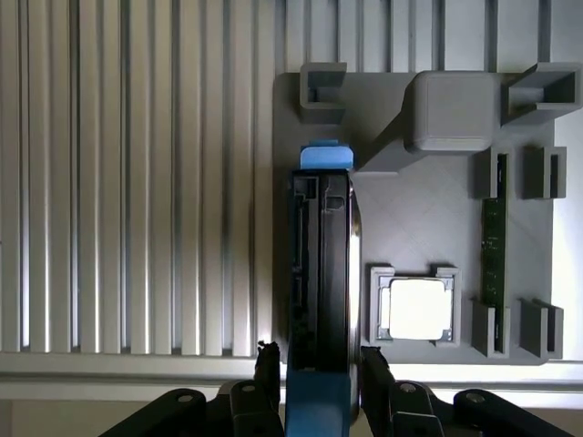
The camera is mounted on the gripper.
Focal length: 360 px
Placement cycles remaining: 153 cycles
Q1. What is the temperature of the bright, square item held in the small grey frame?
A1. The photo does not show the temperature of that item, so it cannot be determined.

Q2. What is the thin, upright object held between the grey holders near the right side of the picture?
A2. A narrow green circuit board

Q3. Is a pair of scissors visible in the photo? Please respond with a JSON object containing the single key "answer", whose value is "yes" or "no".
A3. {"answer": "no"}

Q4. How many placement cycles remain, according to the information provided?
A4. 153 cycles

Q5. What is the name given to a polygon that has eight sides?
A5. A polygon with eight sides is called an octagon.

Q6. Does the surface at (132, 24) appear deeper in the image than the upright disk @ (319, 264)? Reply YES or NO.
A6. YES

